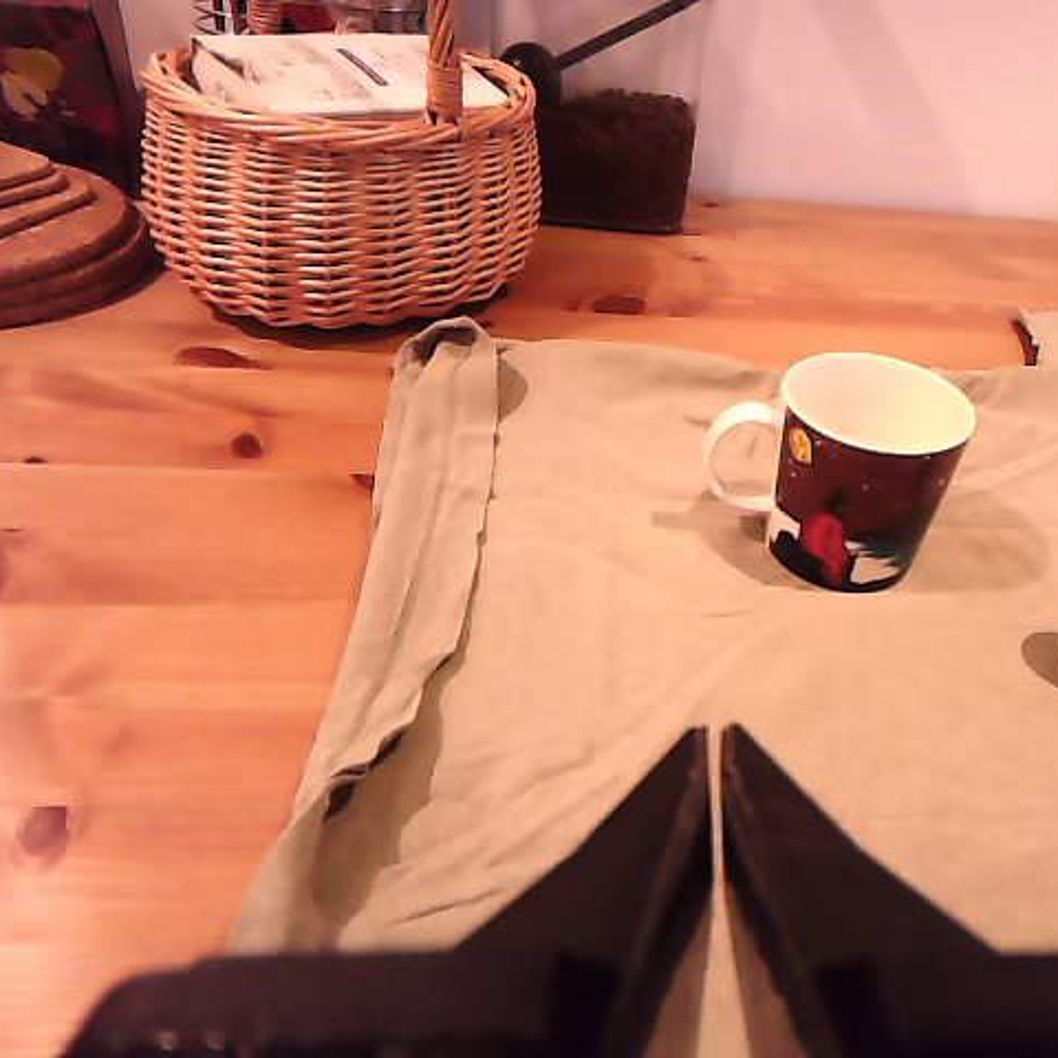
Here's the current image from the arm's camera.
Would the mug handle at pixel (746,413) survive a crop that discards the right half of the image? Answer: no
Would pulling the coffee cup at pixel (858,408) to the right bring it closer to the centre of the photo? Answer: no
Is the coffee cup most distant from the right or left edge of the photo? Answer: left
If a curtain were drawn across the photo starting from the left edge, would the mug handle be hidden before the centre is? Answer: no
